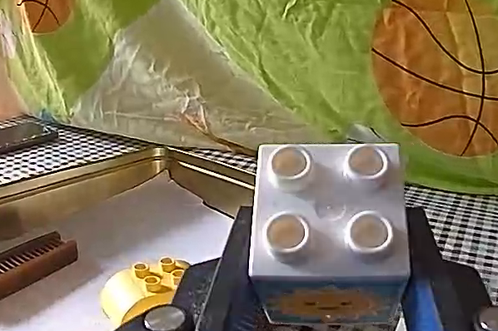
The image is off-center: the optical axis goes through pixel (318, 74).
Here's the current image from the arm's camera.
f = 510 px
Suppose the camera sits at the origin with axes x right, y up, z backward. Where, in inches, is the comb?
-7.6, -4.3, -10.5
